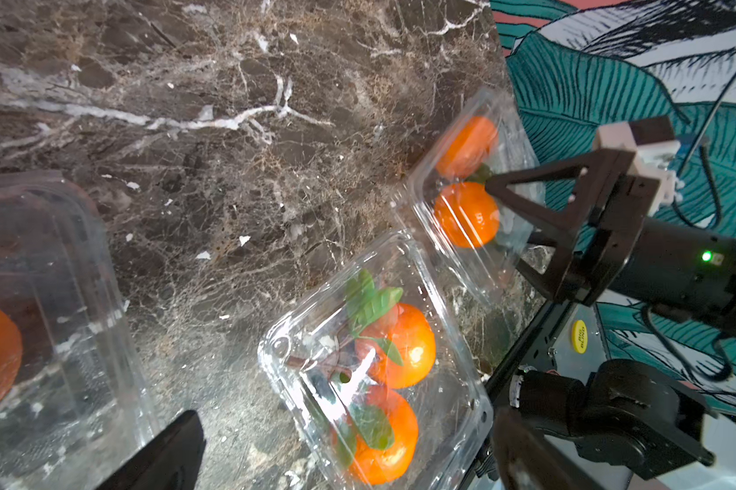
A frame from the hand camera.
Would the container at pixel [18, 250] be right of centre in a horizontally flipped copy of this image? yes
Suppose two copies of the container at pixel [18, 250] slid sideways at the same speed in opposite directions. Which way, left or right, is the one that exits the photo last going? right
